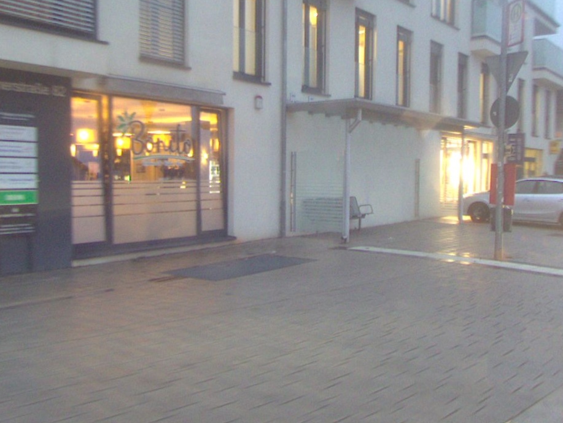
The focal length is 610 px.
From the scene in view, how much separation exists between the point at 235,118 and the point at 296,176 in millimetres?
2373

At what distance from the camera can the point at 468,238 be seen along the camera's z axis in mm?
14427

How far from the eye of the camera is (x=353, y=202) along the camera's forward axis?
16.5 m

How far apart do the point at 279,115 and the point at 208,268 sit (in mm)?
5367

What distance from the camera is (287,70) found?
1380 centimetres

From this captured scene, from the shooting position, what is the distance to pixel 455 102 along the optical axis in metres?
22.1

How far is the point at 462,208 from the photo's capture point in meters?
19.0

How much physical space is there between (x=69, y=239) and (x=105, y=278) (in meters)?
1.47

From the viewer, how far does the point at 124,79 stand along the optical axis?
32.6 ft

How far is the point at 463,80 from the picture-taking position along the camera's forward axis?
23.4 metres

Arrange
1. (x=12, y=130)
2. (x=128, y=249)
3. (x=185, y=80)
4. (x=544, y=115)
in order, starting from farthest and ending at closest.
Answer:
1. (x=544, y=115)
2. (x=185, y=80)
3. (x=128, y=249)
4. (x=12, y=130)

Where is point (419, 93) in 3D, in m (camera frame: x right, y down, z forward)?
(4.35, -3.64, 19.63)

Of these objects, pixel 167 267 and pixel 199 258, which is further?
pixel 199 258

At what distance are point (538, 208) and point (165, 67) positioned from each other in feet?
42.1

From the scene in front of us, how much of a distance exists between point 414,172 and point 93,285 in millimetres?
13633

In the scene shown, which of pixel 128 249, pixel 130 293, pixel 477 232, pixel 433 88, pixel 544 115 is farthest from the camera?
pixel 544 115

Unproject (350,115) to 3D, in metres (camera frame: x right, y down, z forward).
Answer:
(1.47, -2.01, 13.27)

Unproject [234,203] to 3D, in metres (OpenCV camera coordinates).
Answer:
(-0.99, -0.16, 12.72)

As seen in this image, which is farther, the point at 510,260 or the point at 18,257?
the point at 510,260

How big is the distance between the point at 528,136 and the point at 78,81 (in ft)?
71.6

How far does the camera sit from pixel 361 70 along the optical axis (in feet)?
55.2

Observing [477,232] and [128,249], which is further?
[477,232]

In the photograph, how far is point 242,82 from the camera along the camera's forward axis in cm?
1268
